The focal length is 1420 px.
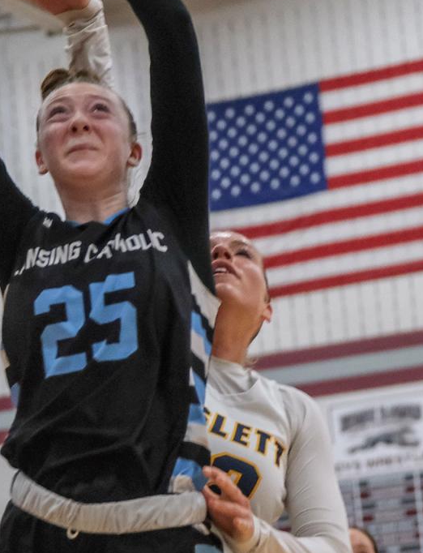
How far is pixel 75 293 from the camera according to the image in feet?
9.55

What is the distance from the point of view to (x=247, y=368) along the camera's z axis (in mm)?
4509

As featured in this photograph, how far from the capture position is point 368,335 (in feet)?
53.8

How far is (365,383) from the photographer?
16.2 m

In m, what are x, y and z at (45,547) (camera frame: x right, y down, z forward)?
(-0.33, 0.54, 2.78)

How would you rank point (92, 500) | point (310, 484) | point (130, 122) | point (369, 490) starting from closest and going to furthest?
point (92, 500)
point (130, 122)
point (310, 484)
point (369, 490)

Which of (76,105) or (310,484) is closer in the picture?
(76,105)

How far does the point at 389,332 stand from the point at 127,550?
1378cm

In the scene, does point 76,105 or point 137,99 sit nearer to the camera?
point 76,105

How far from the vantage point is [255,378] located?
4407mm

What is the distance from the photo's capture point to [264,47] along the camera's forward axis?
17311 millimetres

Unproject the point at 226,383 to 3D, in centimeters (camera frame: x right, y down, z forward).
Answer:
(5, 33, 440)

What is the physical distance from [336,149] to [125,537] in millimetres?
14265

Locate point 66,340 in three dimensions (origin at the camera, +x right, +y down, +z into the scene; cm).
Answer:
(-29, 13, 287)

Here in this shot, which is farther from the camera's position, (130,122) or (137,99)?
(137,99)

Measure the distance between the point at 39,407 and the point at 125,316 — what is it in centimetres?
25

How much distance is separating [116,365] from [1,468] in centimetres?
1496

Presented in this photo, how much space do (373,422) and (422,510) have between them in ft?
3.72

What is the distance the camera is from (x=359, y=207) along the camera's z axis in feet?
54.4

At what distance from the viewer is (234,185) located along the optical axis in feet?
55.9

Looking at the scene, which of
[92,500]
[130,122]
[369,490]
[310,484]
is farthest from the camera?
[369,490]

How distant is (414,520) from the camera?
15.7 meters

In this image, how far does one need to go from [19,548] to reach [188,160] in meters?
0.91
